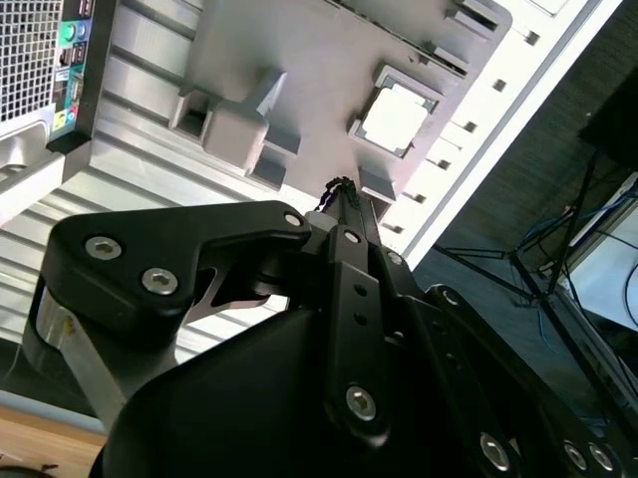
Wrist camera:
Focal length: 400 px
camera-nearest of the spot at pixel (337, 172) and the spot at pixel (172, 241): The spot at pixel (172, 241)
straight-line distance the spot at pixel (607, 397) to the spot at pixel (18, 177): 41.0 in
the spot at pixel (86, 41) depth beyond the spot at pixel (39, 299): 8.7 in
